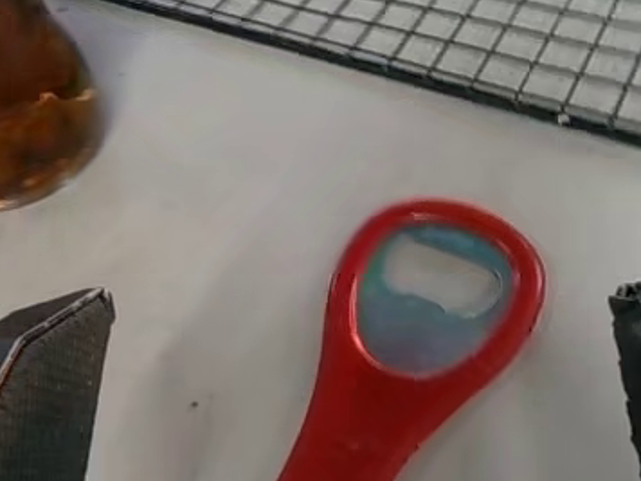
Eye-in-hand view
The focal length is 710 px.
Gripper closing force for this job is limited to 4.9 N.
Operator: depth of the flat red bottle opener @ (404, 370)
I need it in inches. Don't use digits.
Robot: Six inches
Operator: Let me check the distance from point (463, 36) to the flat red bottle opener @ (404, 370). I need it in inches. Don't use digits.
Robot: Four inches
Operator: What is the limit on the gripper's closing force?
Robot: 4.9 N
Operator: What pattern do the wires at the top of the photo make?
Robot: They cross to make a grid of small, roughly square openings.
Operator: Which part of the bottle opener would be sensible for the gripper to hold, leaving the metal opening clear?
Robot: The handle, below the head
Operator: Give the depth of point (80, 224) relative to the camera. I need it in inches. Don't use digits.
Robot: Seven inches
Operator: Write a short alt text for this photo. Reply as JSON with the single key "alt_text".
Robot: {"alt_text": "A red bottle opener with a metal insert lies on a pale surface between two dark gripper fingers, with a black wire grid behind it."}
Operator: Given point (137, 373) and point (355, 99), return the one closer to the camera.
Robot: Point (137, 373)
